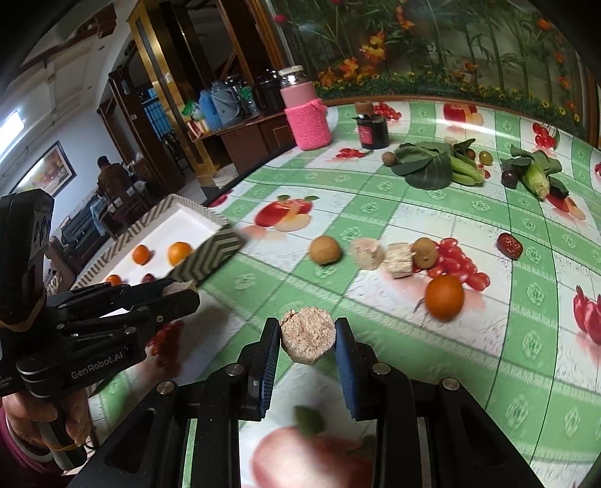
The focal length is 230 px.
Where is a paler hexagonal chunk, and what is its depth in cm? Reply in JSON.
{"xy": [307, 334], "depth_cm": 11.2}
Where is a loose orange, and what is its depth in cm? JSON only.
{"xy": [444, 297], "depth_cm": 12.9}
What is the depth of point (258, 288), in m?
0.217
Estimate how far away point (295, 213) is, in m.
0.289
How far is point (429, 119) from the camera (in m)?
0.369
